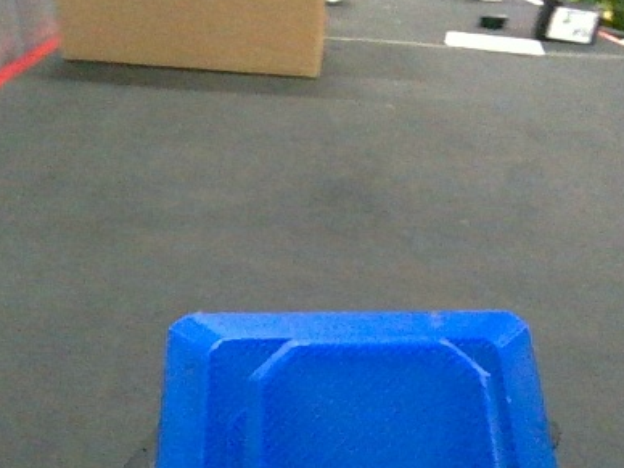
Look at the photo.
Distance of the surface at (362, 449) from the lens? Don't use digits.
Seven centimetres
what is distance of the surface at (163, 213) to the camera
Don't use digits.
Sixty-eight centimetres
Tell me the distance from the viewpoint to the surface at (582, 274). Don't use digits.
Sixty-two centimetres
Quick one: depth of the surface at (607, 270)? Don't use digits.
Sixty-three centimetres
